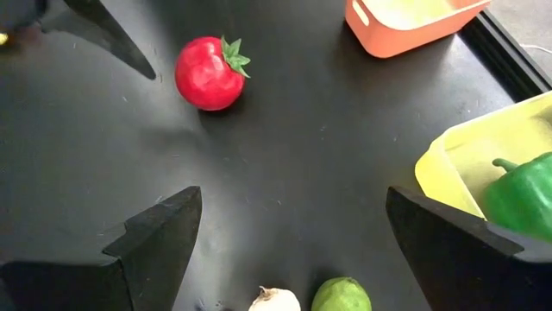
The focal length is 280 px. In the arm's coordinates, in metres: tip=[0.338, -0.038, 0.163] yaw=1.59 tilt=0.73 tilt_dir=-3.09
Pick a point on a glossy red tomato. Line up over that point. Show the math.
Glossy red tomato: at (210, 73)
Spot straight below the gripper: (291, 237)
Gap right in the image ≈ -0.071 m
Gap up in the image ≈ 0.134 m
Image right, in the arm's axes = (cos(yaw), sin(yaw)) = (cos(1.59), sin(1.59)) = (-0.019, 1.000)
Image up, in the arm's axes = (-sin(yaw), cos(yaw)) = (-1.000, -0.019)
Move = gap right × image right + gap up × image up = -0.071 × (-0.019, 1.000) + 0.134 × (-1.000, -0.019) = (-0.133, -0.074) m
New position = tip + move = (0.338, -0.038) + (-0.133, -0.074) = (0.205, -0.112) m
Distance to move = √((-0.133)² + (-0.074)²) = 0.152 m
Lined up already (within 0.02 m)? 0.152 ≥ 0.02, so no
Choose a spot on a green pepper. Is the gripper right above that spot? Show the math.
Green pepper: at (518, 194)
Spot straight below the gripper: (291, 237)
Gap right in the image ≈ 0.184 m
Gap up in the image ≈ 0.029 m
Image right, in the arm's axes = (cos(yaw), sin(yaw)) = (cos(1.59), sin(1.59)) = (-0.019, 1.000)
Image up, in the arm's axes = (-sin(yaw), cos(yaw)) = (-1.000, -0.019)
Move = gap right × image right + gap up × image up = 0.184 × (-0.019, 1.000) + 0.029 × (-1.000, -0.019) = (-0.032, 0.183) m
New position = tip + move = (0.338, -0.038) + (-0.032, 0.183) = (0.306, 0.145) m
Distance to move = √((-0.032)² + 0.183²) = 0.186 m
Lined up (within 0.02 m)? 0.186 ≥ 0.02, so no
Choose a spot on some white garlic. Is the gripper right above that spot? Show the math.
White garlic: at (277, 299)
Spot straight below the gripper: (291, 237)
Gap right in the image ≈ -0.012 m
Gap up in the image ≈ -0.049 m
Image right, in the arm's axes = (cos(yaw), sin(yaw)) = (cos(1.59), sin(1.59)) = (-0.019, 1.000)
Image up, in the arm's axes = (-sin(yaw), cos(yaw)) = (-1.000, -0.019)
Move = gap right × image right + gap up × image up = -0.012 × (-0.019, 1.000) + (-0.049) × (-1.000, -0.019) = (0.049, -0.011) m
New position = tip + move = (0.338, -0.038) + (0.049, -0.011) = (0.387, -0.049) m
Distance to move = √(0.049² + (-0.011)²) = 0.050 m
Lined up (within 0.02 m)? 0.050 ≥ 0.02, so no
